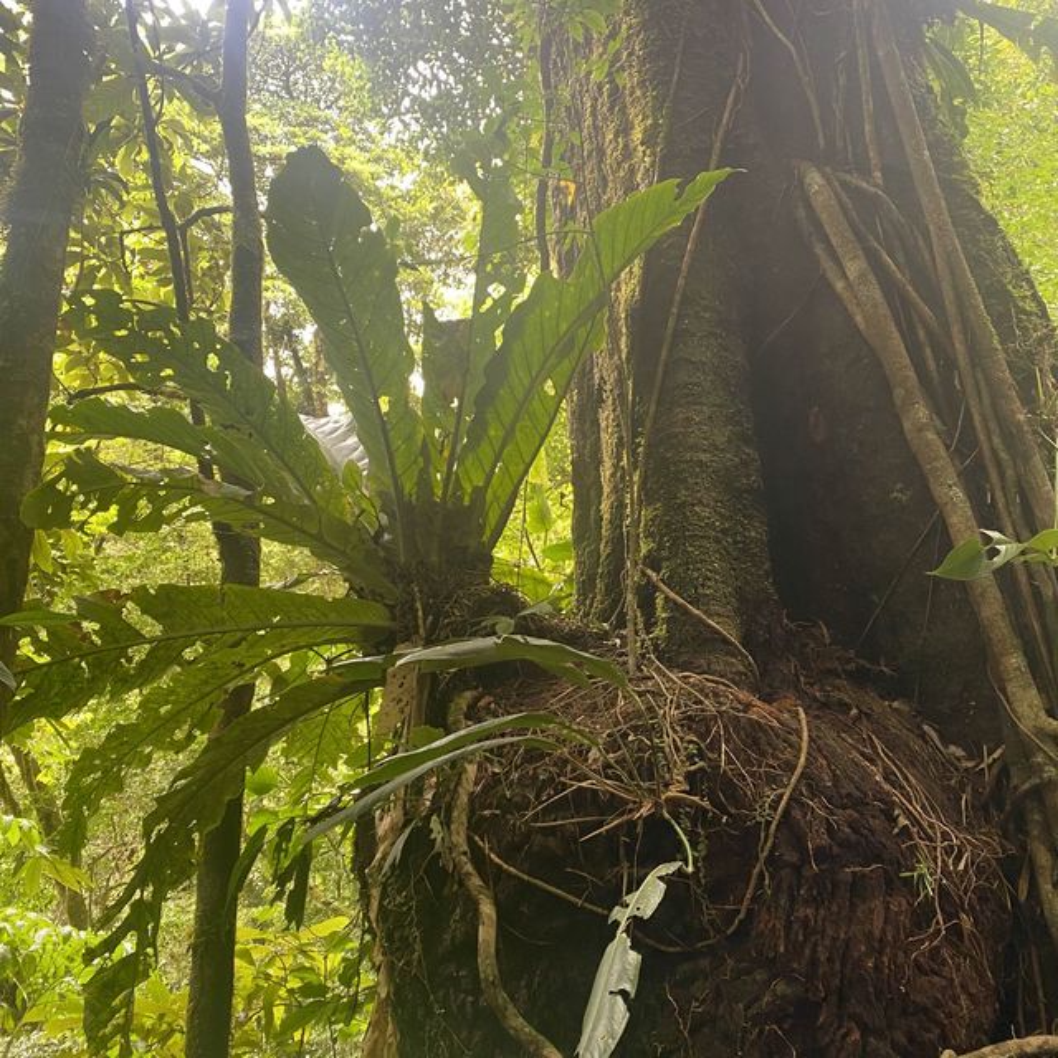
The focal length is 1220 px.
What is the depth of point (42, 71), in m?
2.348
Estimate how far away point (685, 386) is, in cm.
279.7
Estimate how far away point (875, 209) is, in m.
2.943
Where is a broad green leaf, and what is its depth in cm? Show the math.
Location: (352, 313)
Edges: (300, 151), (402, 531)
Span in the image = √((402 − 300)² + (531 − 151)²) = 393 px
True span ≈ 79.7 cm
Depth = focal length × true span / span in the image = 1220 × 79.7 / 393 = 247.4 cm
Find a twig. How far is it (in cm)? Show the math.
Location: (774, 824)
Edges: (729, 934), (807, 718)
Span in the image = √((807 − 729)² + (934 − 718)²) = 230 px
True span ≈ 36.0 cm
Depth = focal length × true span / span in the image = 1220 × 36.0 / 230 = 191.0 cm
